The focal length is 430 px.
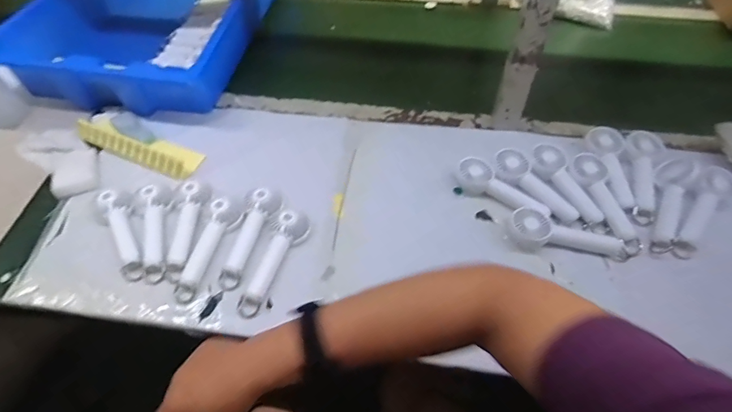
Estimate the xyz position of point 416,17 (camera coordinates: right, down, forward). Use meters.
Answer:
(0.121, -0.452, 1.039)

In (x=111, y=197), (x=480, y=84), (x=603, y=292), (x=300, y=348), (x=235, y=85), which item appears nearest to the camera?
(x=300, y=348)

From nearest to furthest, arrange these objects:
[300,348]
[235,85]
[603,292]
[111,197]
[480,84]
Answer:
[300,348] < [603,292] < [111,197] < [480,84] < [235,85]

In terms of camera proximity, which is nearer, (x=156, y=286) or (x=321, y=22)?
(x=156, y=286)

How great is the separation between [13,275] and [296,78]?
0.65m

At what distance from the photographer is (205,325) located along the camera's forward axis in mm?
549

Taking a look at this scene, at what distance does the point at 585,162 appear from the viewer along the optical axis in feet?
2.17

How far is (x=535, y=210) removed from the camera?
62.4cm

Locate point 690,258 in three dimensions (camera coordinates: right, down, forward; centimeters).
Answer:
(44.0, 7.2, 58.8)

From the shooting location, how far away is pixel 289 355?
0.36 meters

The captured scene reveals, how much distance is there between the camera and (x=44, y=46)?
0.82 metres

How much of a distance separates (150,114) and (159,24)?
11.30 inches

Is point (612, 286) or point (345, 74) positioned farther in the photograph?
point (345, 74)

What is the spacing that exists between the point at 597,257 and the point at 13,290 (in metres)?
0.79

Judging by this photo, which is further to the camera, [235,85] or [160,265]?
[235,85]

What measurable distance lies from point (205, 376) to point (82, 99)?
64.5 centimetres

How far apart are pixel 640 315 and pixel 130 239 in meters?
0.69

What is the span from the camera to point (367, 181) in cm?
67.4

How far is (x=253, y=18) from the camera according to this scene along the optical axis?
912mm

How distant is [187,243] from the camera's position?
0.61 metres

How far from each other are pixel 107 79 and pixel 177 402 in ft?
1.87

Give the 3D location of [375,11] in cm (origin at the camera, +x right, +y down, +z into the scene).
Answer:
(2.4, -46.8, 104.1)

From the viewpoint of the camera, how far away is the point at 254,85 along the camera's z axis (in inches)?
38.99
